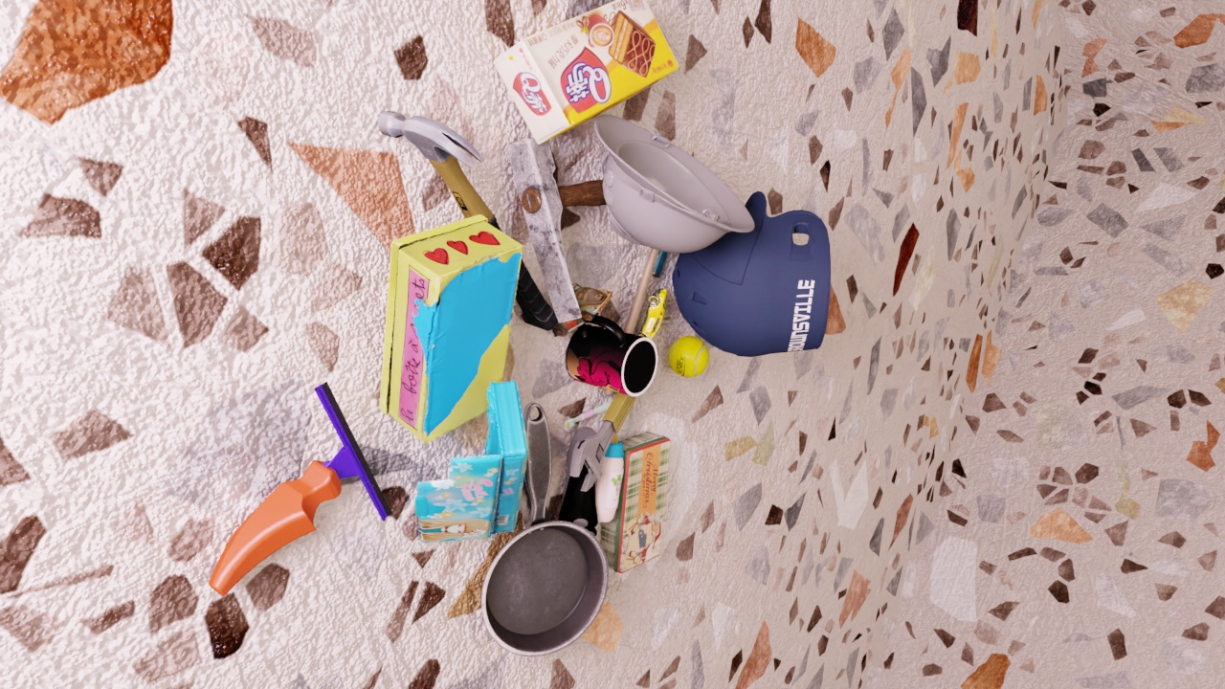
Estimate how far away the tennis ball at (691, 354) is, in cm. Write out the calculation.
Edges: (688, 335), (688, 377)
Physical size parallel to the image plane ~ 6.7 cm
Apparent size = 377 - 335 = 42 px
Focal length ~ 880 px
Depth = focal length * physical size / apparent size = 880 * 6.7 / 42 = 140.4 cm
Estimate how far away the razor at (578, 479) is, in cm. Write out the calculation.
Edges: (580, 427), (577, 524)
Physical size parallel to the image plane ~ 13.8 cm
Apparent size = sqrt((580 - 577)**2 + (524 - 427)**2) = 97 px
Depth = focal length * physical size / apparent size = 880 * 13.8 / 97 = 125.2 cm
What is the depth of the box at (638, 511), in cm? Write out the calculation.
Edges: (646, 433), (624, 573)
Physical size parallel to the image plane ~ 22.1 cm
Apparent size = sqrt((646 - 624)**2 + (573 - 433)**2) = 142 px
Depth = focal length * physical size / apparent size = 880 * 22.1 / 142 = 137.0 cm
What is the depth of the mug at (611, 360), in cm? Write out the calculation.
Edges: (568, 341), (657, 368)
Physical size parallel to the image plane ~ 12.6 cm
Apparent size = sqrt((657 - 568)**2 + (368 - 341)**2) = 93 px
Depth = focal length * physical size / apparent size = 880 * 12.6 / 93 = 119.2 cm
